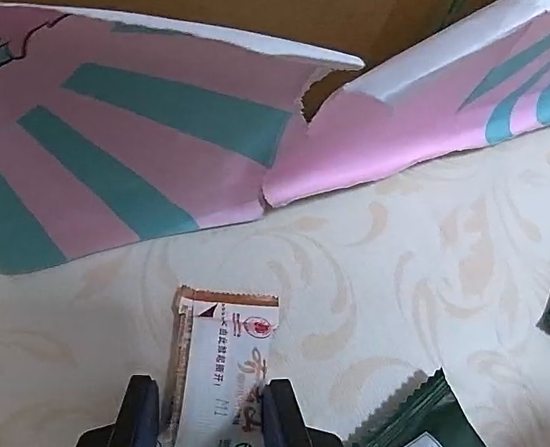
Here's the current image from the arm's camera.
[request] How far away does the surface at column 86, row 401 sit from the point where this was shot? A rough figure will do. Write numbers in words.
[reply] twelve centimetres
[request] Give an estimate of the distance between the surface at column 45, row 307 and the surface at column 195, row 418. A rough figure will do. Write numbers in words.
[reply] five centimetres
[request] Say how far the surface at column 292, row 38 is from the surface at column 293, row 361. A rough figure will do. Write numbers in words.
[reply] nine centimetres
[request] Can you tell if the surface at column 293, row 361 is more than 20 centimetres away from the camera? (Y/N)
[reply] N
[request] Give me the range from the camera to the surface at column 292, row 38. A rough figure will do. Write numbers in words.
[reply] nine centimetres
